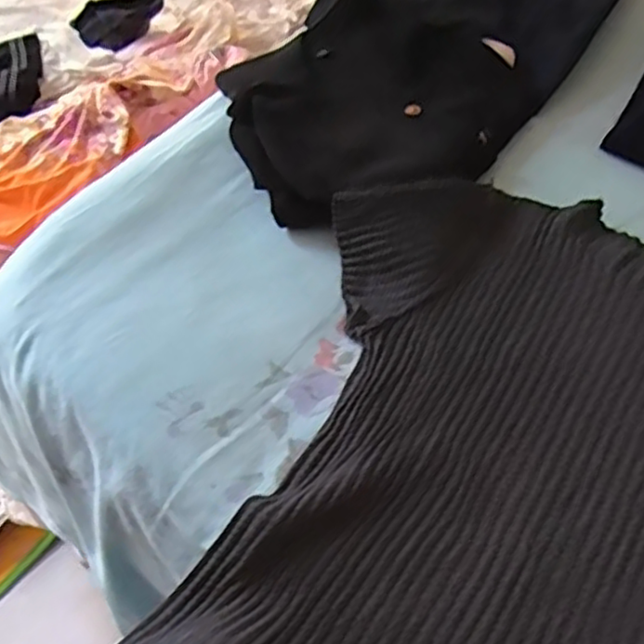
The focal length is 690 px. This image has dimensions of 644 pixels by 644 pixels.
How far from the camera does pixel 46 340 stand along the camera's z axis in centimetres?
57.6

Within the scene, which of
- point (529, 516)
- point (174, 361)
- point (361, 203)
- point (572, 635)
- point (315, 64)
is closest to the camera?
point (572, 635)

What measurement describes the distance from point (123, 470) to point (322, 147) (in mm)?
344

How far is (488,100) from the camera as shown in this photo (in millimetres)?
705

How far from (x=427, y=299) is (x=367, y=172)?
0.452 ft

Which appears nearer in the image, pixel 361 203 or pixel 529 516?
pixel 529 516

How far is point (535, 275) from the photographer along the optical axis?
0.613 metres

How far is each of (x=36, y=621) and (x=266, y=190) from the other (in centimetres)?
67.2

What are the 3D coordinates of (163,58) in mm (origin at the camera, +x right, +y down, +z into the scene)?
(-328, -545, 1397)

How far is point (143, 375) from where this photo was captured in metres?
0.545

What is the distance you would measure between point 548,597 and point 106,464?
329 millimetres

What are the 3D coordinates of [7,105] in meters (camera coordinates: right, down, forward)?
(-0.589, -0.406, 1.254)

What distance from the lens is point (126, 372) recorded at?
0.547m

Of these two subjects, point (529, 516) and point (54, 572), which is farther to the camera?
point (54, 572)

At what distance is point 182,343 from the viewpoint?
0.565 metres

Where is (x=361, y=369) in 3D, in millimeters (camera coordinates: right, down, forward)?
(31, 37, 549)

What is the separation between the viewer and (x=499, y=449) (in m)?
0.519

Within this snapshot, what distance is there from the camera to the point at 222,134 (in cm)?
71.6

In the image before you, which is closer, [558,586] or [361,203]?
[558,586]

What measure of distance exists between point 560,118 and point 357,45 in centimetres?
22.6

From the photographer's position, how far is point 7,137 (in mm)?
1179

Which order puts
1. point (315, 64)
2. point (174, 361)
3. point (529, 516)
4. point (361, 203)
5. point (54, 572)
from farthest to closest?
point (54, 572) → point (315, 64) → point (361, 203) → point (174, 361) → point (529, 516)

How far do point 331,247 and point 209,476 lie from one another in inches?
9.43
